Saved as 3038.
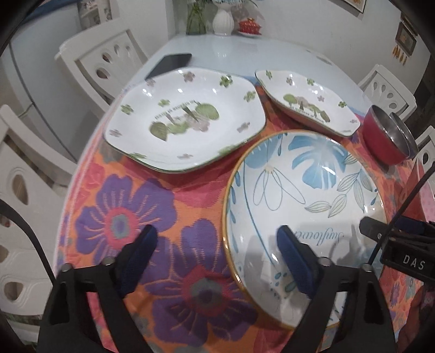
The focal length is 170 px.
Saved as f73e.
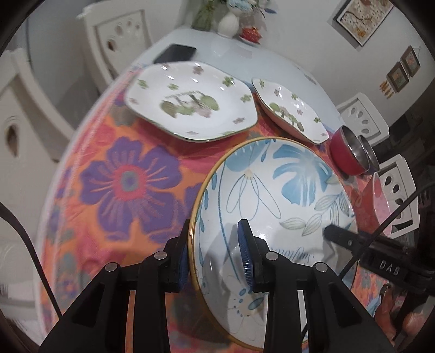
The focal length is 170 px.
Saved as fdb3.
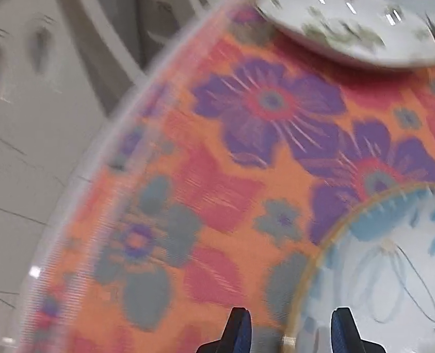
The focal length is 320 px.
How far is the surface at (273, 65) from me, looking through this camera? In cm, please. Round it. 26 centimetres
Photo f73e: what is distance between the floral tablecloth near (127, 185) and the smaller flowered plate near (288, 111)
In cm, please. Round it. 35 centimetres
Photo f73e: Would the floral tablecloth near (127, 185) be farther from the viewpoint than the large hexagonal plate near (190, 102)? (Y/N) N
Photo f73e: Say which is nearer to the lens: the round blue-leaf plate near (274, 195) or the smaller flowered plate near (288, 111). the round blue-leaf plate
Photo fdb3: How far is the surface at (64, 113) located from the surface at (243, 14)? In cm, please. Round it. 21 centimetres
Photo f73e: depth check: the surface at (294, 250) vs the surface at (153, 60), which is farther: the surface at (153, 60)
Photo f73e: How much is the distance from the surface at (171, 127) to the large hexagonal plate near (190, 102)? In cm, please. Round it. 7 centimetres
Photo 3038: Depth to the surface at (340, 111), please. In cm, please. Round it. 22 centimetres
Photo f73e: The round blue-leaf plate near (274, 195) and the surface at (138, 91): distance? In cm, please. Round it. 22 centimetres
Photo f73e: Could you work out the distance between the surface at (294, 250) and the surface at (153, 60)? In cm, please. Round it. 44 centimetres
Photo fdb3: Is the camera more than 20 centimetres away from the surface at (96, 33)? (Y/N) Y
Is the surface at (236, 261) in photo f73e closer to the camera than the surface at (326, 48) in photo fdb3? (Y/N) Y
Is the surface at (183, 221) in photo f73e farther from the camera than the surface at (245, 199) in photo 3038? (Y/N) Y
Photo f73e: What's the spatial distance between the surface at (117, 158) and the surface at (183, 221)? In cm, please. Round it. 10 centimetres
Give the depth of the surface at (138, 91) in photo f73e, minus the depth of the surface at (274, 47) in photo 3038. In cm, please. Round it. -28 centimetres
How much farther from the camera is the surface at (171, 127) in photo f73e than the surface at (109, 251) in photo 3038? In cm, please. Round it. 8 centimetres
